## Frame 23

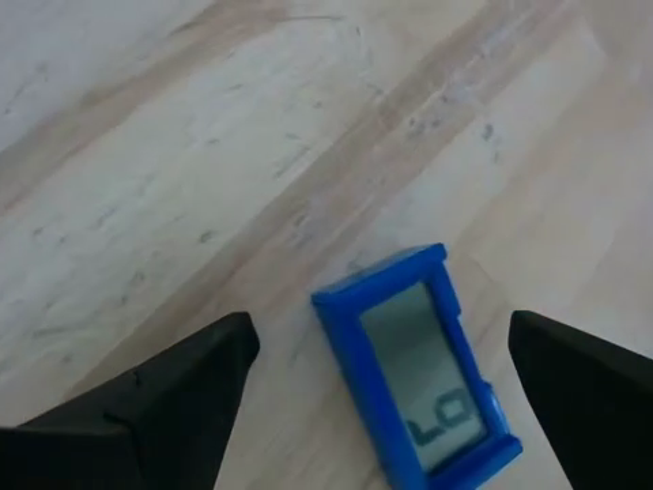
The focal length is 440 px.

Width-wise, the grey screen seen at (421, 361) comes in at 1.9 cm.
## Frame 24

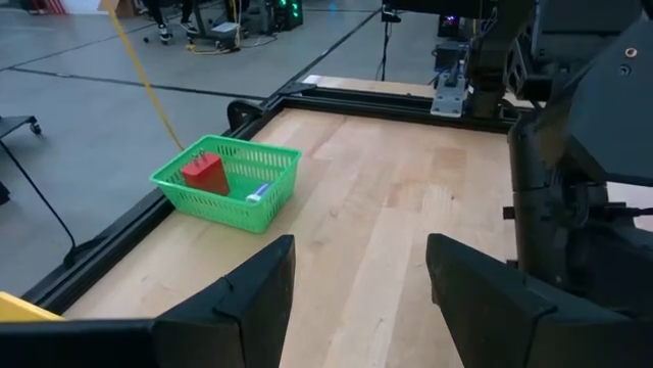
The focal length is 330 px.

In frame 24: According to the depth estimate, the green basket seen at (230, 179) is 47.4 cm from the camera.
